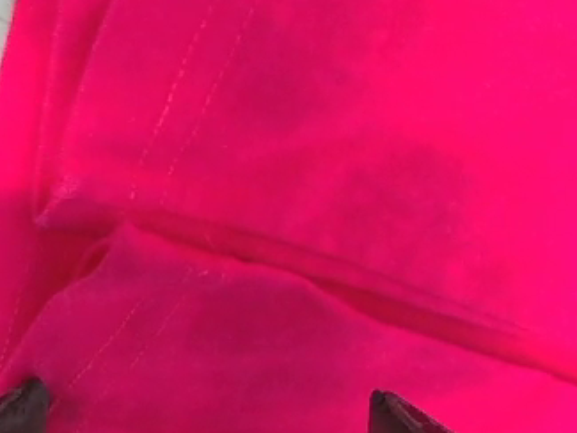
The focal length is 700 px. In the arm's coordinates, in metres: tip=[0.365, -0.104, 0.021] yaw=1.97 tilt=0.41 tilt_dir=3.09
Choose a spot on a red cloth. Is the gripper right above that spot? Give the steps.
Red cloth: at (450, 148)
Where the gripper would land: (204, 402)
Gap right in the picture ≈ 0.048 m
Gap up in the picture ≈ 0.054 m
Picture right, in the arm's axes = (cos(yaw), sin(yaw)) = (cos(1.97), sin(1.97)) = (-0.389, 0.921)
Picture up, in the arm's axes = (-sin(yaw), cos(yaw)) = (-0.921, -0.389)
Move = gap right × picture right + gap up × picture up = 0.048 × (-0.389, 0.921) + 0.054 × (-0.921, -0.389) = (-0.068, 0.023) m
Target = tip + move = (0.365, -0.104) + (-0.068, 0.023) = (0.297, -0.081) m
Distance to move = √((-0.068)² + 0.023²) = 0.072 m
Lined up (within 0.02 m)? 0.072 ≥ 0.02, so no
